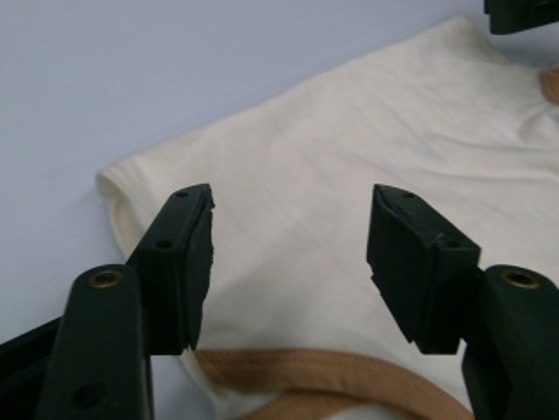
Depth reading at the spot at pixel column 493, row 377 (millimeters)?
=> 68 mm
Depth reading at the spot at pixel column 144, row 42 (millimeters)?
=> 203 mm
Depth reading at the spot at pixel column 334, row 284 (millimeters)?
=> 150 mm
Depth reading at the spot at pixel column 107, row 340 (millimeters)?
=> 56 mm
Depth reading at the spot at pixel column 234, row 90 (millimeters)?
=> 198 mm
